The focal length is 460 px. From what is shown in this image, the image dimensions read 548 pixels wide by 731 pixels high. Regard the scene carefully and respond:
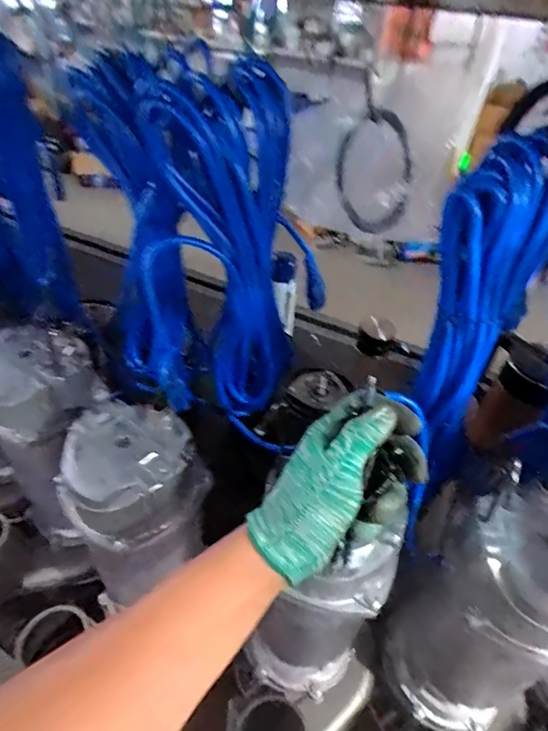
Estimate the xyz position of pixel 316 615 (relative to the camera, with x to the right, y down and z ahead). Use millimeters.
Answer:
(48, 283, 515)

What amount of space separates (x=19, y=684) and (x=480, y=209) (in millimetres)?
428

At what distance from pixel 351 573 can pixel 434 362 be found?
7.41 inches

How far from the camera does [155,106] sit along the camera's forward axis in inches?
15.31

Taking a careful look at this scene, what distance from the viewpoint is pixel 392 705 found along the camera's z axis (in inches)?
22.81

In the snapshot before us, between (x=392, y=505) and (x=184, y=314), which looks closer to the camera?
(x=392, y=505)

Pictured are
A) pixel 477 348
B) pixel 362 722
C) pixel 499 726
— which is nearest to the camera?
pixel 477 348

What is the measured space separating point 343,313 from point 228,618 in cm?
96.1

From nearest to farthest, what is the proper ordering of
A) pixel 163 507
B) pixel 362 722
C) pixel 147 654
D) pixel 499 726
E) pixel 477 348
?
pixel 147 654 → pixel 477 348 → pixel 163 507 → pixel 499 726 → pixel 362 722

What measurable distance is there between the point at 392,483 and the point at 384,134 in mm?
256

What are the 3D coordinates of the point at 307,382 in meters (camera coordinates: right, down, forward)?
(0.057, 0.029, 0.778)

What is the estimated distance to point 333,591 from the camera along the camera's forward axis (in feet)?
1.24

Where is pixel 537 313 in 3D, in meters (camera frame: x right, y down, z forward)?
(0.509, -0.100, 0.880)

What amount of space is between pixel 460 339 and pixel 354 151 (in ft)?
0.57

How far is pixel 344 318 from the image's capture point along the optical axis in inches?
47.36

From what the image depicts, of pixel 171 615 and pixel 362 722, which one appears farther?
pixel 362 722

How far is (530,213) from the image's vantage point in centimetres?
29.9

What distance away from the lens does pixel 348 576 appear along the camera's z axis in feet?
1.20

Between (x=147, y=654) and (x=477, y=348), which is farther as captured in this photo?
(x=477, y=348)

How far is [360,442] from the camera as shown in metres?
0.31

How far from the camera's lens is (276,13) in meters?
0.37

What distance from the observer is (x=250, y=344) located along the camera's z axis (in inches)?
20.94

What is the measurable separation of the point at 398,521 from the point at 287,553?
0.12 metres
